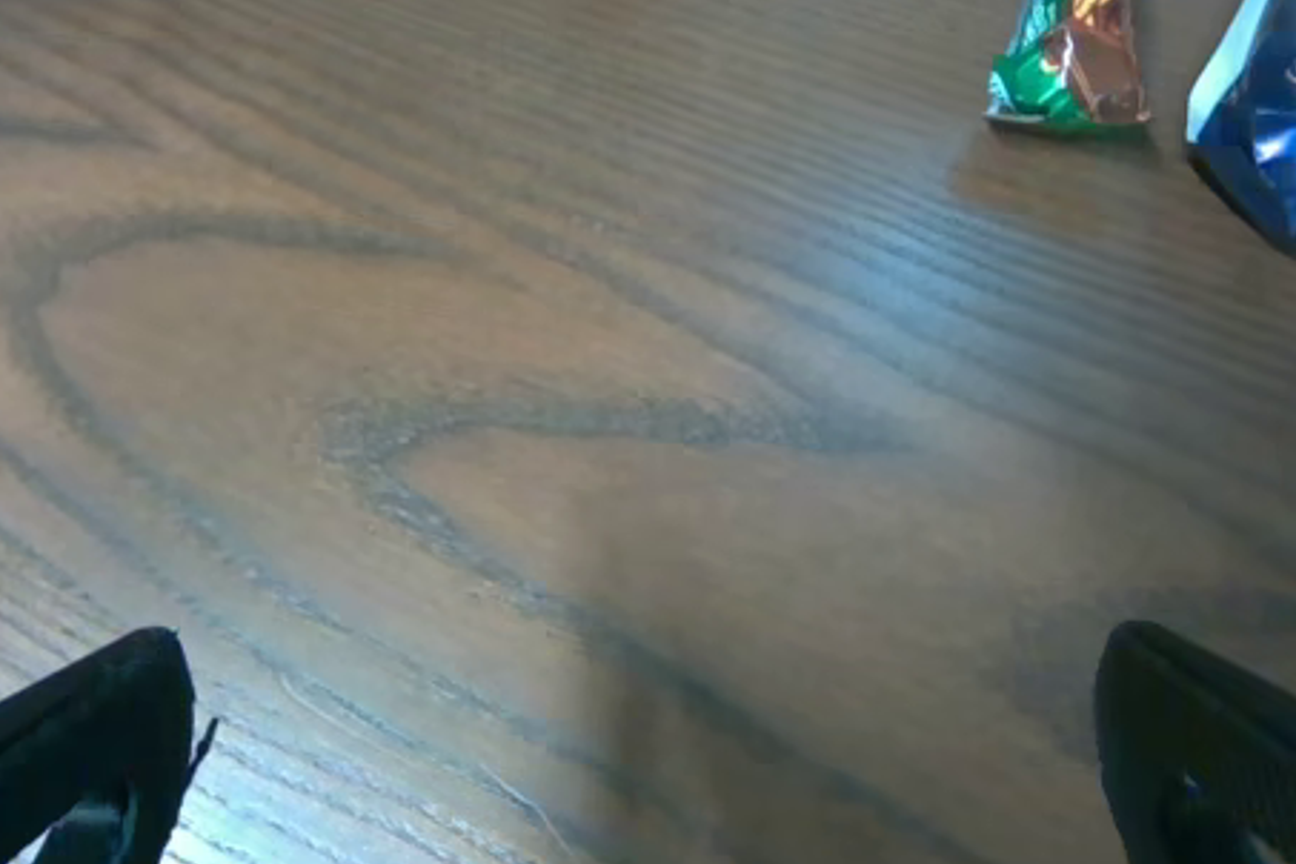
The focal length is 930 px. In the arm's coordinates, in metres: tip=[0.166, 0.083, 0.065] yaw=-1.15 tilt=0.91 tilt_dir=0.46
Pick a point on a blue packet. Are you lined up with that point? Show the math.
Blue packet: pixel (1288, 90)
Where the gripper would land if lowered vertically: (651, 758)
Gap right in the picture ≈ 0.132 m
Gap up in the picture ≈ 0.124 m
Picture right, in the arm's axes = (cos(yaw), sin(yaw)) = (cos(-1.15), sin(-1.15)) = (0.408, -0.913)
Picture up, in the arm's axes = (-sin(yaw), cos(yaw)) = (0.913, 0.408)
Move = gap right × picture right + gap up × picture up = 0.132 × (0.408, -0.913) + 0.124 × (0.913, 0.408) = (0.167, -0.070) m
New position = tip + move = (0.166, 0.083) + (0.167, -0.070) = (0.333, 0.013) m
Distance to move = √(0.167² + (-0.070)²) = 0.181 m
Lined up (within 0.02 m)? 0.181 ≥ 0.02, so no
